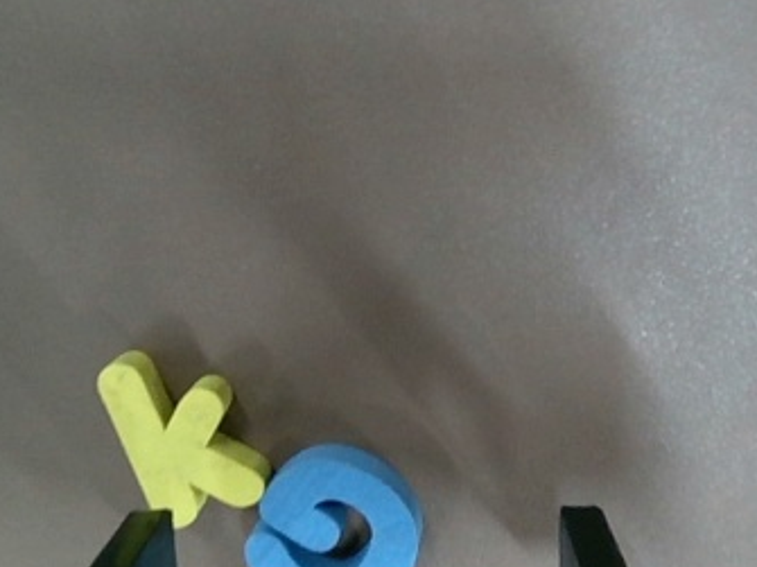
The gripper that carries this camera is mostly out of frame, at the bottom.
how much up/down does the arm need to go, in the end effector's frame, to face the blue letter at pixel (335, 531) straight on
=> Up 0.7 cm
Left/right offset of the blue letter at pixel (335, 531) with respect to the end effector?
=> Left 0.5 cm
